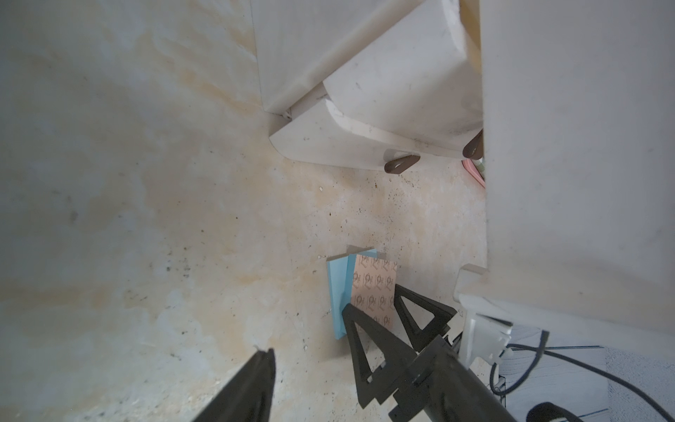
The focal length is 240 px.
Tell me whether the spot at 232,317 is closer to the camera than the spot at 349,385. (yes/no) Yes
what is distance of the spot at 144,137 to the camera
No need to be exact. 6 inches
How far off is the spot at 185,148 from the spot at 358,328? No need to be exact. 8 inches
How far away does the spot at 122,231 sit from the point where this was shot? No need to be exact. 5 inches
